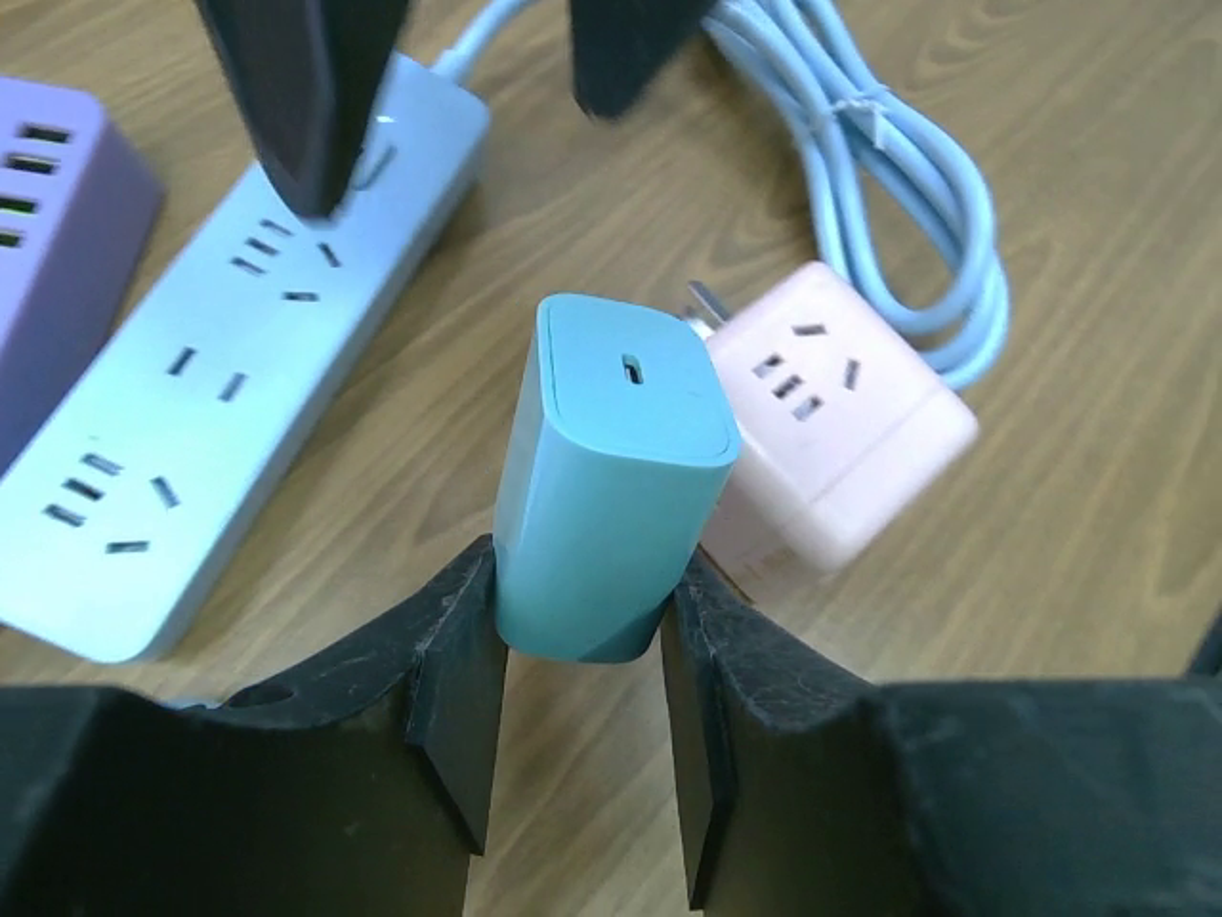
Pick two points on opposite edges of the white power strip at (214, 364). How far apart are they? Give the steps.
Real size ≈ 17.1 cm
Edges: (39, 637), (410, 61)
Size in the image = √((410 − 39)² + (637 − 61)²) = 685 px
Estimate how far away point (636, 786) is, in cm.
18.5
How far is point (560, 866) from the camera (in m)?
0.176
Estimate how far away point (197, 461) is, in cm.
16.7
